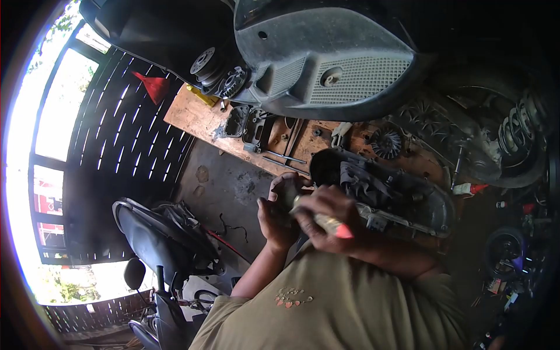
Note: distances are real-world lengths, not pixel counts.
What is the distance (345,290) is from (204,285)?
70.06 inches

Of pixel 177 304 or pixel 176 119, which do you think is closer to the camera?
pixel 177 304

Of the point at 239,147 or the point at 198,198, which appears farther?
the point at 198,198

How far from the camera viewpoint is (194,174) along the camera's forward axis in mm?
1718

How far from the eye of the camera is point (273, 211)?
0.290m

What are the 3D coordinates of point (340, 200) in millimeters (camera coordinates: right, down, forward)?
(75, 33, 232)

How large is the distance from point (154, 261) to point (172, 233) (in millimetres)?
229

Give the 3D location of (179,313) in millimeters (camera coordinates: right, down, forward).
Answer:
(-403, 527, 447)

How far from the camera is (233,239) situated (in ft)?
4.550

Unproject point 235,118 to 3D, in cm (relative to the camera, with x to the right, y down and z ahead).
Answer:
(-20.6, -24.5, 71.3)

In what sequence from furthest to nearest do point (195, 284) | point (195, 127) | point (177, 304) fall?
point (195, 284)
point (195, 127)
point (177, 304)

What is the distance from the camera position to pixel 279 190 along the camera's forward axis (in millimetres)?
296

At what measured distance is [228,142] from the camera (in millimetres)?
729

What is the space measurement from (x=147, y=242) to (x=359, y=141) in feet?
4.142

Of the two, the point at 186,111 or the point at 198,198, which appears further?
the point at 198,198

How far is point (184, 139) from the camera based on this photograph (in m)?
1.695

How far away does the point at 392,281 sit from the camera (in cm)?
19.7

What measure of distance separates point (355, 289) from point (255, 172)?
53.76 inches

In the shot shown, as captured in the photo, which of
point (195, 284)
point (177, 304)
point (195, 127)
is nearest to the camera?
point (177, 304)

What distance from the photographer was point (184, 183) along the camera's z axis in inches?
69.30

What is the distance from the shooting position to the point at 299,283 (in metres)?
0.240

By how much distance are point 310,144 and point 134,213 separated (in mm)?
1211

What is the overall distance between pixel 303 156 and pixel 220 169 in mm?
1193
